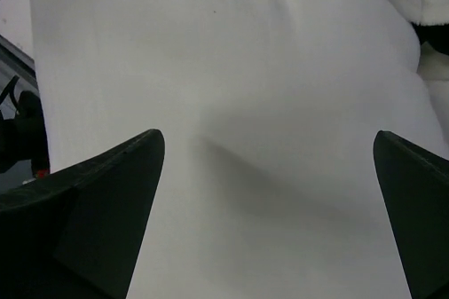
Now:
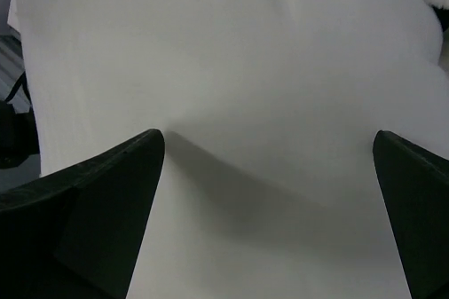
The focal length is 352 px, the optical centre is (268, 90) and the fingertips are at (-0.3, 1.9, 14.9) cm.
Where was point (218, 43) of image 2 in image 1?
[229, 51]
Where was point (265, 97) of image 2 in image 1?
[271, 98]
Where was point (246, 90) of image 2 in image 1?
[254, 92]
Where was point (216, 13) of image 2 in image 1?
[227, 25]
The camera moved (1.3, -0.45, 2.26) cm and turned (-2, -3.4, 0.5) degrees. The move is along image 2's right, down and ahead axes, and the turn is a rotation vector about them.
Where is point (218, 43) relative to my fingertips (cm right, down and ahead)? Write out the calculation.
Match in image 1: (229, 51)
Lens distortion: small
With the camera's turn undone = (229, 51) rotated by (2, 3.4, -0.5) degrees = (250, 39)
Disparity in x = 250 - 218 = 32 px
Pixels from centre = 250 - 268 = -18 px
Depth = (focal length * move right - pixels from centre * move ahead) / disparity = (352 * 1.3 - (-18) * 2.26) / 32 = (457.6 - (-40.68)) / 32 = 498.28 / 32 = 15.6 cm
Right of the camera = (x - centre x) * depth / focal length = (218 - 268) * 15.6 / 352 = -2.2 cm
Down from the camera = (y - centre y) * depth / focal length = (43 - 90) * 15.6 / 352 = -2.1 cm
From the fingertips = (right, down, depth) - fingertips = (-2.2, -2.1, 15.6) - (-0.3, 1.9, 14.9) = (-1.9, -4.0, 0.7) cm
Would the fingertips close on that exact spot? no
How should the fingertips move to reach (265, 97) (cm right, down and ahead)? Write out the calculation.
Match in image 1: (271, 98)
Lens distortion: small
With the camera's turn undone = (271, 98) rotated by (2, 3.4, -0.5) degrees = (292, 86)
Disparity in x = 292 - 265 = 27 px
Pixels from centre = 292 - 268 = 24 px
Depth = (focal length * move right - pixels from centre * move ahead) / disparity = (352 * 1.3 - 24 * 2.26) / 27 = (457.6 - 54.24) / 27 = 403.36 / 27 = 14.9 cm
Right of the camera = (x - centre x) * depth / focal length = (265 - 268) * 14.9 / 352 = -0.1 cm
Down from the camera = (y - centre y) * depth / focal length = (97 - 90) * 14.9 / 352 = 0.3 cm
From the fingertips = (right, down, depth) - fingertips = (-0.1, 0.3, 14.9) - (-0.3, 1.9, 14.9) = (0.2, -1.6, 0.0) cm
Would the fingertips close on that exact spot? maybe
